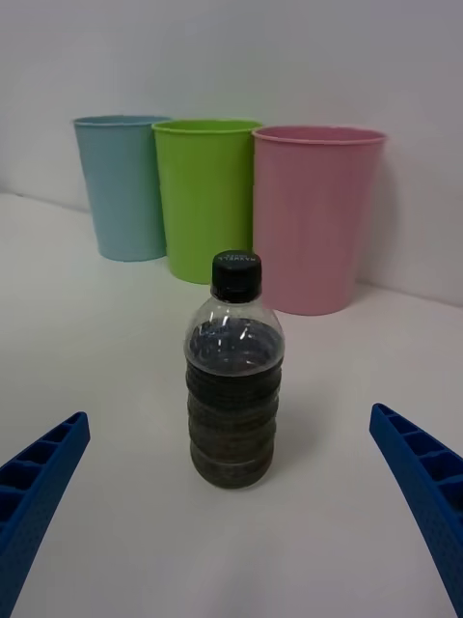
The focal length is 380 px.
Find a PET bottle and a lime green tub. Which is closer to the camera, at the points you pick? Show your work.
PET bottle: pixel (234, 378), depth ≈ 23.7 cm
Lime green tub: pixel (204, 197), depth ≈ 53.2 cm
Compare the depths: 23.7 < 53.2
Closer: PET bottle
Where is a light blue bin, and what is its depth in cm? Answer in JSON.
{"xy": [122, 185], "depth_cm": 60.7}
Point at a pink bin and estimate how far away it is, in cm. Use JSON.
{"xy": [317, 217], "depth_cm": 45.5}
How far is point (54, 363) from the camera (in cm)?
43.2
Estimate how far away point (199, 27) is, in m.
0.570
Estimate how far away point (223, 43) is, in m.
0.562
